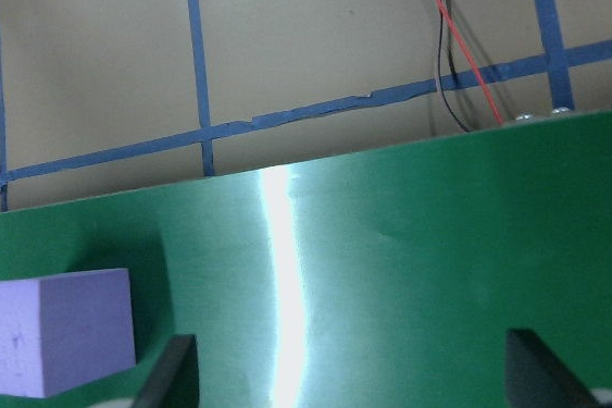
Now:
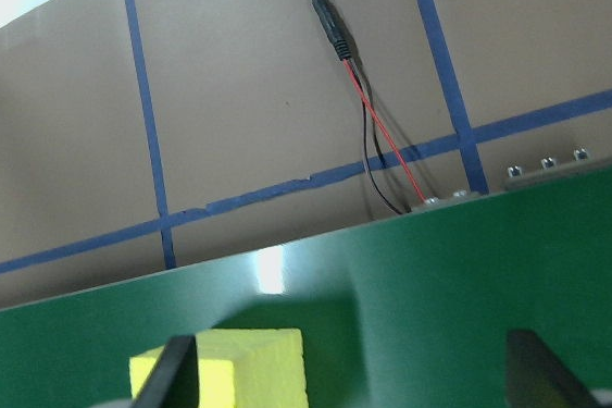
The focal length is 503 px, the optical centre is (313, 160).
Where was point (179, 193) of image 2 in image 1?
[224, 104]
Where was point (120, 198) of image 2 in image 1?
[159, 106]
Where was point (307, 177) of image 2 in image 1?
[367, 94]
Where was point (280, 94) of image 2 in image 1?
[345, 1]
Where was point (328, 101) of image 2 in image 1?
[399, 12]
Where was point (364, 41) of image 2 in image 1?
out of view
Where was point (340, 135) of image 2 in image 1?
[409, 50]
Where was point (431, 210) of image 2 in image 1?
[526, 126]
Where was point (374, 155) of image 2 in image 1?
[447, 73]
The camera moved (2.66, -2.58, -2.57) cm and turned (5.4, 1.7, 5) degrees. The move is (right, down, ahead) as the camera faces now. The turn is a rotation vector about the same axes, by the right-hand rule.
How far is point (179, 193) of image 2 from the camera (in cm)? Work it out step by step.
Match in image 1: (224, 104)
Lens distortion: small
Corrected for the turn = (224, 104) rotated by (-5.4, -1.7, -5) degrees = (207, 160)
Shift in y = 160 - 193 = -33 px
Pixels from centre = 160 - 160 = 0 px
Depth = (focal length × move down - pixels from centre × move ahead) / shift = (503 × (-2.58) - 0 × (-2.57)) / (-33) = (-1297.74 - 0) / (-33) = -1297.74 / (-33) = 39.3 cm
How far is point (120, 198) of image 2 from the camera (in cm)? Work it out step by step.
Match in image 1: (159, 106)
Lens distortion: small
Corrected for the turn = (159, 106) rotated by (-5.4, -1.7, -5) degrees = (141, 168)
Shift in y = 168 - 198 = -30 px
Pixels from centre = 168 - 160 = 8 px
Depth = (focal length × move down - pixels from centre × move ahead) / shift = (503 × (-2.58) - 8 × (-2.57)) / (-30) = (-1297.74 - (-20.56)) / (-30) = -1277.18 / (-30) = 42.6 cm
